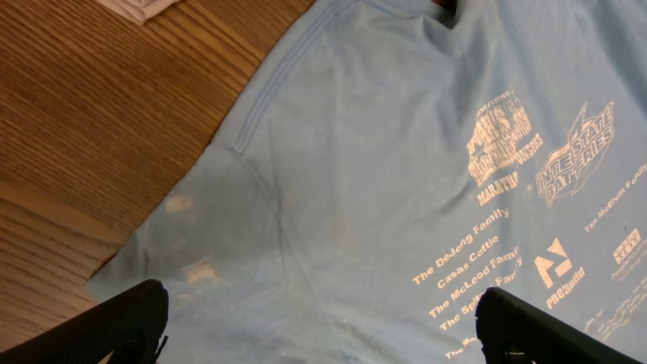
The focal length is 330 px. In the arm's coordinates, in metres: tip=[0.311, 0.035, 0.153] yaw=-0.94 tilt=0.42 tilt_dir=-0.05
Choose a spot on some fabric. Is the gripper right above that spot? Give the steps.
Fabric: at (140, 15)
Spot straight below the gripper: (266, 200)
Gap right in the image ≈ -0.078 m
Gap up in the image ≈ 0.122 m
Image right, in the arm's axes = (cos(yaw), sin(yaw)) = (cos(-0.94), sin(-0.94)) = (0.590, -0.808)
Image up, in the arm's axes = (-sin(yaw), cos(yaw)) = (0.808, 0.590)
Move = gap right * image right + gap up * image up = -0.078 * (0.590, -0.808) + 0.122 * (0.808, 0.590) = (0.053, 0.135) m
New position = tip + move = (0.311, 0.035) + (0.053, 0.135) = (0.364, 0.170) m
Distance to move = sqrt(0.053^2 + 0.135^2) = 0.145 m
Lined up (within 0.02 m)? 0.145 >= 0.02, so no
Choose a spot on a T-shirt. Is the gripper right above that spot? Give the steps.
T-shirt: at (417, 175)
Spot straight below the gripper: (266, 200)
Gap right in the image ≈ 0.123 m
Gap up in the image ≈ 0.016 m
Image right, in the arm's axes = (cos(yaw), sin(yaw)) = (cos(-0.94), sin(-0.94)) = (0.590, -0.808)
Image up, in the arm's axes = (-sin(yaw), cos(yaw)) = (0.808, 0.590)
Move = gap right * image right + gap up * image up = 0.123 * (0.590, -0.808) + 0.016 * (0.808, 0.590) = (0.085, -0.090) m
New position = tip + move = (0.311, 0.035) + (0.085, -0.090) = (0.396, -0.055) m
Distance to move = sqrt(0.085^2 + (-0.090)^2) = 0.124 m
Lined up (within 0.02 m)? 0.124 >= 0.02, so no
